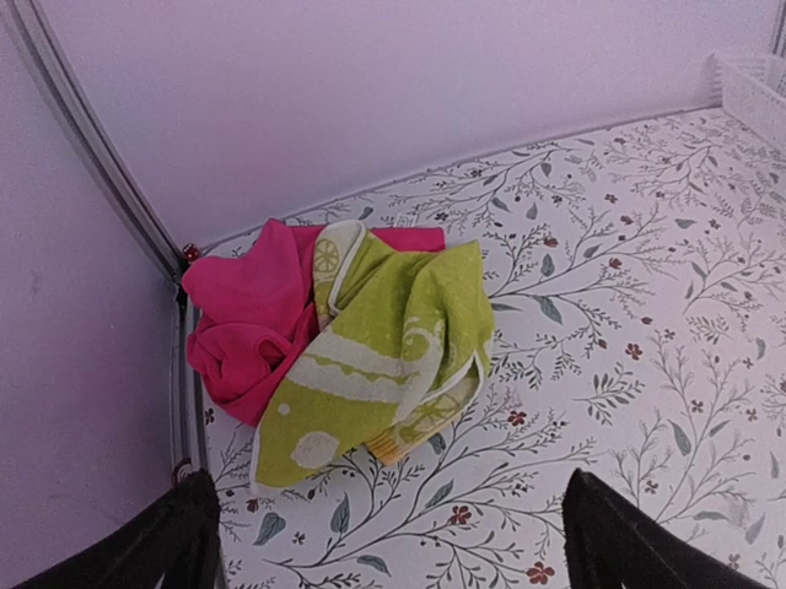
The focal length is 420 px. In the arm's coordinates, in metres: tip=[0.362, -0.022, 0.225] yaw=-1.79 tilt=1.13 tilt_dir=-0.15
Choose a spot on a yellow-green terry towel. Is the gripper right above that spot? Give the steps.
Yellow-green terry towel: pixel (397, 361)
Going straight down, the gripper lands at: (437, 549)
Error right in the picture ≈ -0.025 m
Error up in the picture ≈ 0.148 m
Picture right, in the arm's axes = (cos(yaw), sin(yaw)) = (cos(-1.79), sin(-1.79)) = (-0.217, -0.976)
Picture up, in the arm's axes = (-sin(yaw), cos(yaw)) = (0.976, -0.217)
Move = error right × picture right + error up × picture up = -0.025 × (-0.217, -0.976) + 0.148 × (0.976, -0.217) = (0.150, -0.008) m
Target = tip + move = (0.362, -0.022) + (0.150, -0.008) = (0.512, -0.030) m
Length of the move = √(0.150² + (-0.008)²) = 0.150 m
Lined up (within 0.02 m)? 0.150 ≥ 0.02, so no
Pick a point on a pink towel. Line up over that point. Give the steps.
Pink towel: pixel (258, 324)
Going straight down, the gripper lands at: (437, 549)
Error right in the picture ≈ -0.140 m
Error up in the picture ≈ 0.176 m
Picture right, in the arm's axes = (cos(yaw), sin(yaw)) = (cos(-1.79), sin(-1.79)) = (-0.217, -0.976)
Picture up, in the arm's axes = (-sin(yaw), cos(yaw)) = (0.976, -0.217)
Move = error right × picture right + error up × picture up = -0.140 × (-0.217, -0.976) + 0.176 × (0.976, -0.217) = (0.202, 0.098) m
Target = tip + move = (0.362, -0.022) + (0.202, 0.098) = (0.564, 0.076) m
Length of the move = √(0.202² + 0.098²) = 0.225 m
Lined up before the move (within 0.02 m)? 0.225 ≥ 0.02, so no
